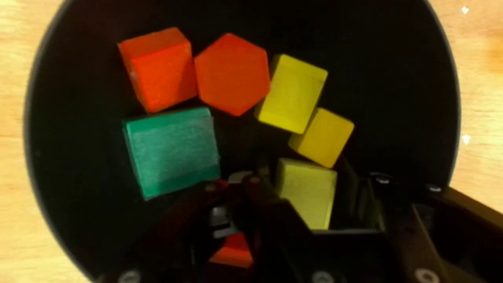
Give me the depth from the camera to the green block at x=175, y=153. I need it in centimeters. 13.9 cm.
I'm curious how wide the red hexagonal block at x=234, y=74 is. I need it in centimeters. Probably around 3.7 cm.
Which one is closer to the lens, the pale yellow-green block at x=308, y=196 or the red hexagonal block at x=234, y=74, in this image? The red hexagonal block is closer to the camera.
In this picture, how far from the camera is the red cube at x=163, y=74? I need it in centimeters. It's roughly 12.7 cm from the lens.
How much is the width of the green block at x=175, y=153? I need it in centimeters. 4.1 cm, roughly.
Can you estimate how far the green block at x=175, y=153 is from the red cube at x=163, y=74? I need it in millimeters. I'd say 37 mm.
